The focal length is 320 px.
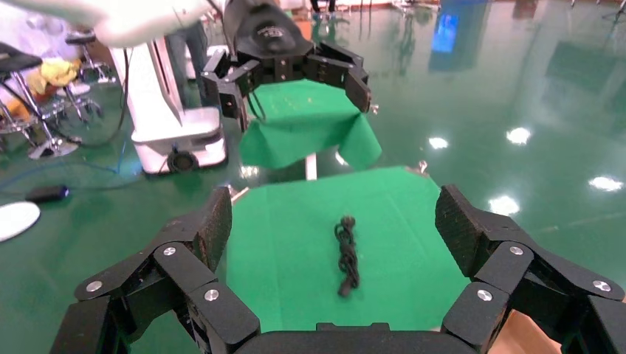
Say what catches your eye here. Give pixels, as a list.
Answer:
- power cord (345, 254)

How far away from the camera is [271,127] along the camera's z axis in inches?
24.68
